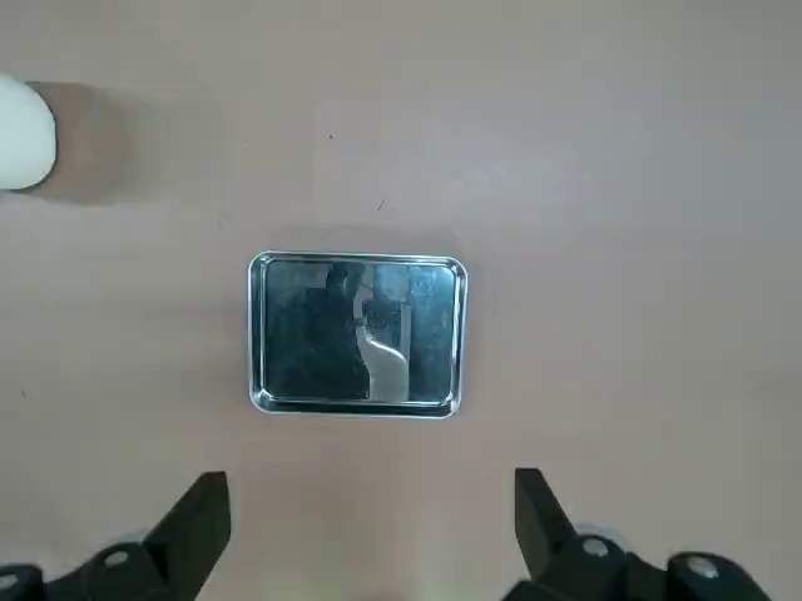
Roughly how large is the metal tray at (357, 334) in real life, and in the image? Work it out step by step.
True size ≈ 26.8 cm
Edges: (249, 331), (463, 338)
Size in pixels = sqrt((463 - 249)^2 + (338 - 331)^2) = 214 px
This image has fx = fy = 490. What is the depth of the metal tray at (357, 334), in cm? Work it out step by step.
Distance = focal length * true size / size in pixels = 490 * 26.8 / 214 = 61.4 cm
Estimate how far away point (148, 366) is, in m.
0.62
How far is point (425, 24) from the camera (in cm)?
56.2
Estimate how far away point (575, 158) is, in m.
0.58
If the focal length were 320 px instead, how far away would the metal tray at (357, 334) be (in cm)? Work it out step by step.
Distance = focal length * true size / size in pixels = 320 * 26.8 / 214 = 40.1 cm
